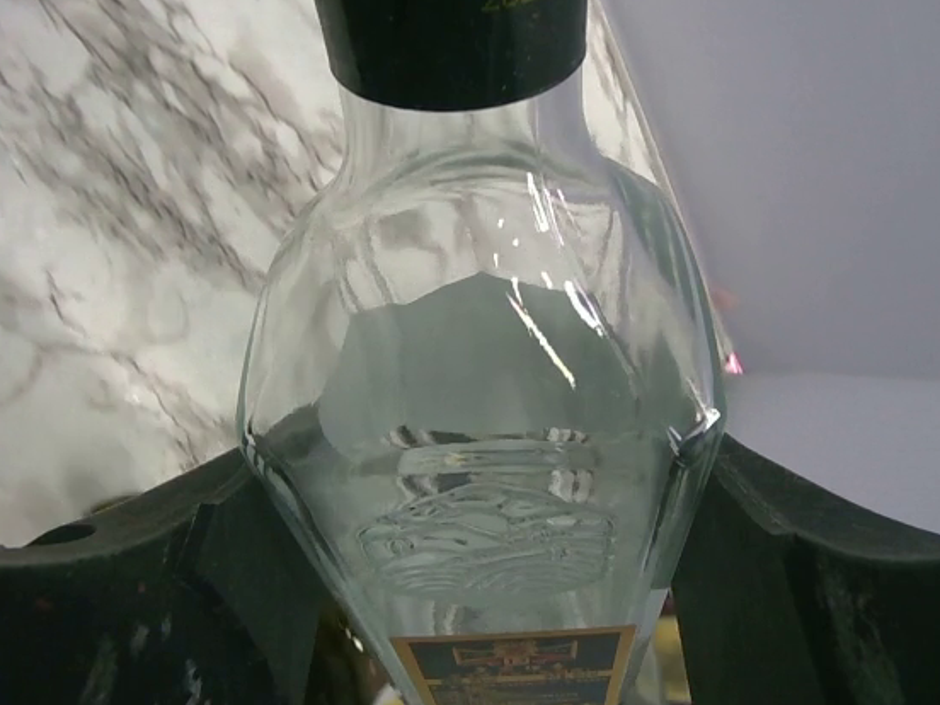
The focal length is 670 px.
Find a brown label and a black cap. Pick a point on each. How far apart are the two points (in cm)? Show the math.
Brown label: pixel (562, 673), depth ≈ 13.7 cm
Black cap: pixel (452, 4), depth ≈ 7.4 cm
Gap across the image ≈ 10.9 cm
Depth gap = 13.7 - 7.4 = 6.3 cm
Total distance = √(gap across the image² + depth gap²) = √(10.9² + 6.3²) = 12.6 cm
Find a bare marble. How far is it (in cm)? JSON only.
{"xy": [160, 108], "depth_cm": 34.8}
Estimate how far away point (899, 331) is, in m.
0.698
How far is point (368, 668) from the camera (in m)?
0.350
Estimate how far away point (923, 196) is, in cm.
59.9
